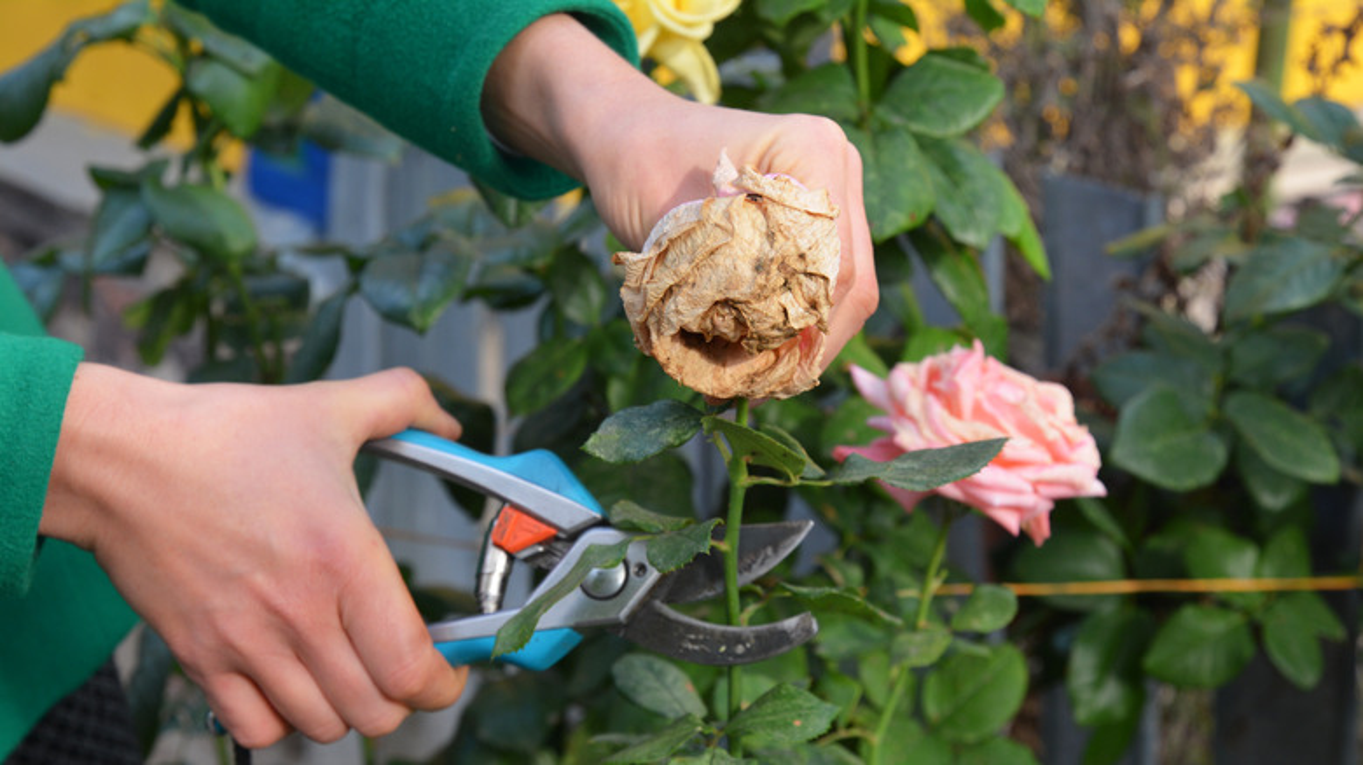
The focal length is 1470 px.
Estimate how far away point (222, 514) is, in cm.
42.1
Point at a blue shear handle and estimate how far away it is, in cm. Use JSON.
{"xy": [516, 465], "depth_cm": 47.2}
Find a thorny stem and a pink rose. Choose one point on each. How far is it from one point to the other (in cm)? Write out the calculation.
Thorny stem: pixel (731, 559), depth ~ 42.0 cm
Pink rose: pixel (984, 414), depth ~ 46.7 cm
Difference in the image plane ~ 9.2 cm
Depth difference = 46.7 - 42.0 = 4.7 cm
Straight-line distance = sqrt(difference in the image plane**2 + depth difference**2) = sqrt(9.2**2 + 4.7**2) = 10.3 cm
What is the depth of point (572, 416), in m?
0.609
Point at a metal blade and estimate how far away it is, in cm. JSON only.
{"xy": [713, 636], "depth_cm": 43.7}
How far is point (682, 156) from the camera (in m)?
0.397
